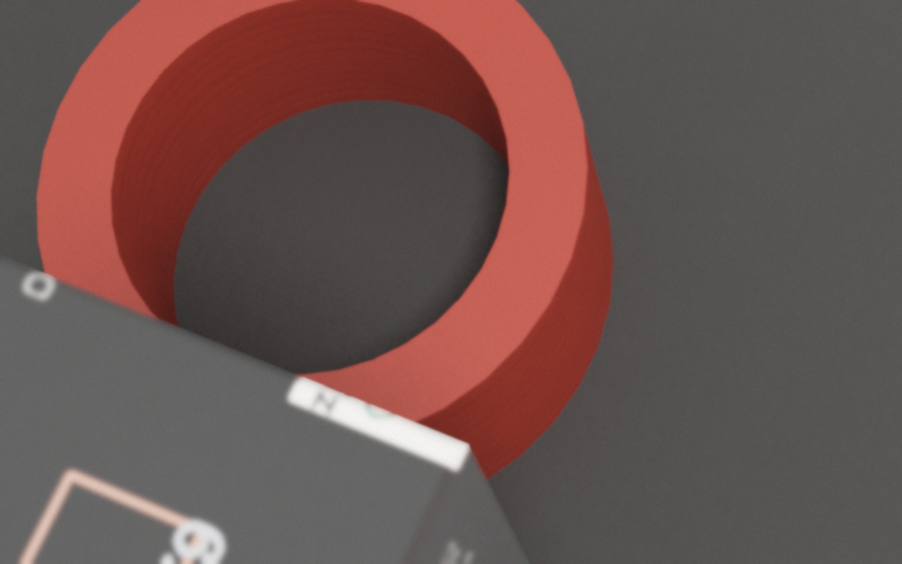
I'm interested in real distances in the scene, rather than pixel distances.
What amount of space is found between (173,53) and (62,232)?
41mm

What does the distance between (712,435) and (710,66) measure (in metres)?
0.079

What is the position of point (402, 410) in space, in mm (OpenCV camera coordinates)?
(-9, 23, 501)

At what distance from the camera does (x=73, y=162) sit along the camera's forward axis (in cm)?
52.8

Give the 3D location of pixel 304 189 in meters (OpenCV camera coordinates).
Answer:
(-0.030, -0.019, 0.572)

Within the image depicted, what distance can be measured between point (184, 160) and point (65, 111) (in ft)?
0.116

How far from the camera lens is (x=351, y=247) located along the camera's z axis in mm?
566

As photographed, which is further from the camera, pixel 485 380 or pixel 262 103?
pixel 262 103

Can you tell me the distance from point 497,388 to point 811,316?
0.074 m

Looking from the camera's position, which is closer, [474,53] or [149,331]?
[149,331]

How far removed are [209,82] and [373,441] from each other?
0.999 ft

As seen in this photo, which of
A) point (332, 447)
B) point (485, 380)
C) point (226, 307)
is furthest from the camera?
point (226, 307)

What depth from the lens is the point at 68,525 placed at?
0.832 feet

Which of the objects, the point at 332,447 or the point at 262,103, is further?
the point at 262,103

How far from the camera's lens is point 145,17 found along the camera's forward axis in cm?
53.7

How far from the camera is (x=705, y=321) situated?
548 millimetres

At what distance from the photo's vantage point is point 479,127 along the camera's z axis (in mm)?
564

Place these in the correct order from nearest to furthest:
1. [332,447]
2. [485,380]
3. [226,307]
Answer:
[332,447] → [485,380] → [226,307]

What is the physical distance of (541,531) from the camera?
53.9cm

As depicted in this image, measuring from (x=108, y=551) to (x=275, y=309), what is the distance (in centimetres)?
31.2

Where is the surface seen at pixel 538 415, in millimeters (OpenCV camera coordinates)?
(17, 26, 536)

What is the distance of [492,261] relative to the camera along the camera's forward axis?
1.666 ft

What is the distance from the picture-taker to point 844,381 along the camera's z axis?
0.540 metres
